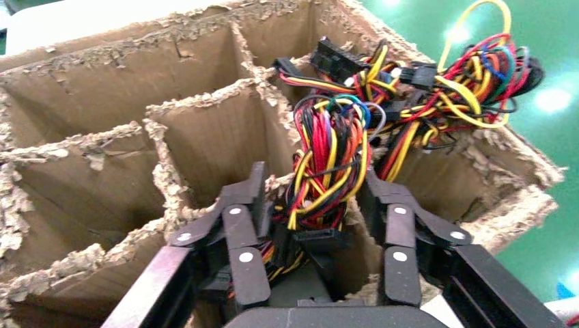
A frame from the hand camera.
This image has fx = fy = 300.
point <458, 156> observed depth (metres): 0.198
distance from camera to point <254, 117> (metres): 0.256
line length point <458, 156> to point <459, 145> (metres): 0.008
distance to point <164, 87> minus distance to point <52, 49> (metres): 0.060
point <188, 134> z-depth (metres): 0.237
camera range to point <469, 95> (metres): 0.155
spatial distance point <52, 49> to point <254, 117> (metres): 0.159
